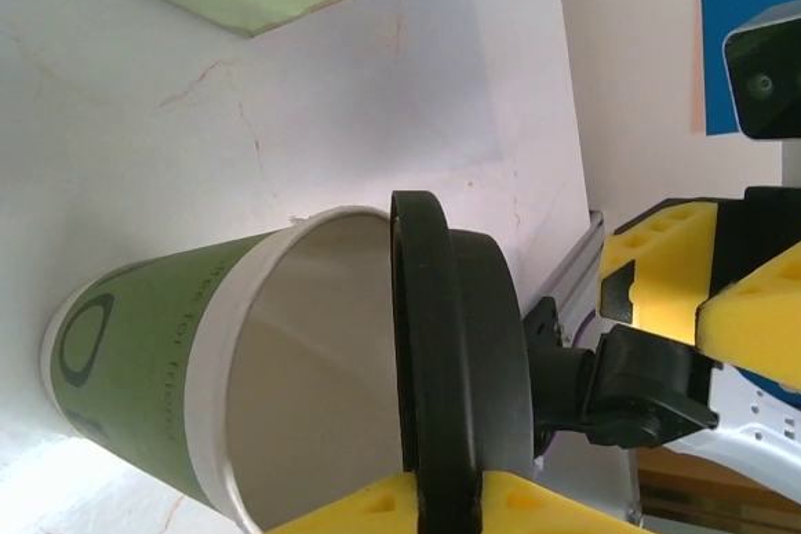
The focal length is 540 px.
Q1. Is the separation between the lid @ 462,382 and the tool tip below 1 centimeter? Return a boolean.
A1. false

